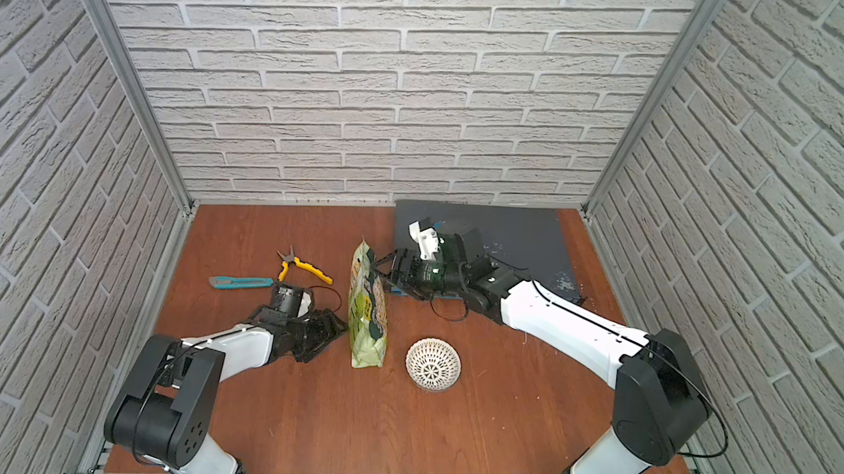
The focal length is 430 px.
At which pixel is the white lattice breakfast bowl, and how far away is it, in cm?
(433, 364), 91.5 cm
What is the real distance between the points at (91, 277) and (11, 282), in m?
0.193
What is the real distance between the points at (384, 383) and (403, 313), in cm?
17.7
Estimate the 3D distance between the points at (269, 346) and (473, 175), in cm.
78.1
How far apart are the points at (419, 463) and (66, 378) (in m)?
0.673
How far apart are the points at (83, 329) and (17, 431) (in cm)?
19.8
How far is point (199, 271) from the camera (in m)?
1.090
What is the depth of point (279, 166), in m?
1.174
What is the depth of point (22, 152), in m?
0.668
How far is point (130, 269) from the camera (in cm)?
98.8
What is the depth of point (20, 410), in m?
0.680
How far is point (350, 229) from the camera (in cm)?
118.2
